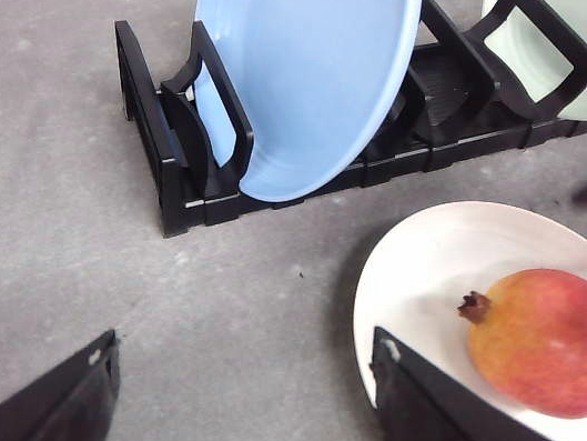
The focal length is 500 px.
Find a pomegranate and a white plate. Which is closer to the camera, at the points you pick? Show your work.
Pomegranate: at (535, 341), depth ≈ 25.1 cm
White plate: at (421, 269), depth ≈ 33.4 cm
Depths: 25.1 < 33.4
Answer: pomegranate
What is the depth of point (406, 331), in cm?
31.6
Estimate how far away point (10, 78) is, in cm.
39.8
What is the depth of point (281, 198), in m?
0.301
